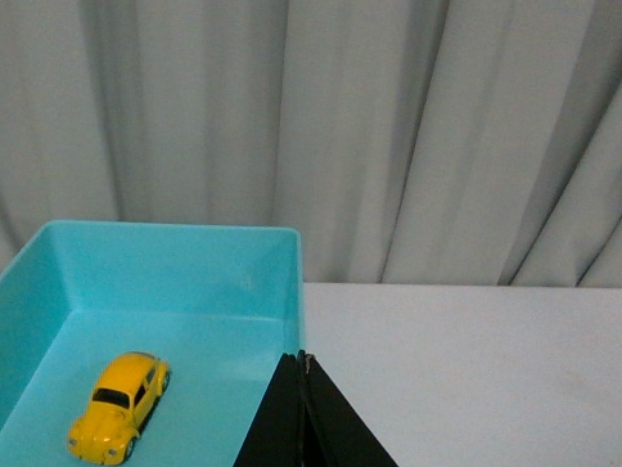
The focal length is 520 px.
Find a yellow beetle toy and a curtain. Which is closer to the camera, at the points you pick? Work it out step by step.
Yellow beetle toy: pixel (120, 408), depth ≈ 37.8 cm
Curtain: pixel (345, 102), depth ≈ 45.6 cm
Compare the depths: 37.8 < 45.6
Closer to the camera: yellow beetle toy
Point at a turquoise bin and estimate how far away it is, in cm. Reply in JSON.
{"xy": [25, 359], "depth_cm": 44.1}
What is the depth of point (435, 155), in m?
0.474
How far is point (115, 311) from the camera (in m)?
0.530
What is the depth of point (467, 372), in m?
0.468
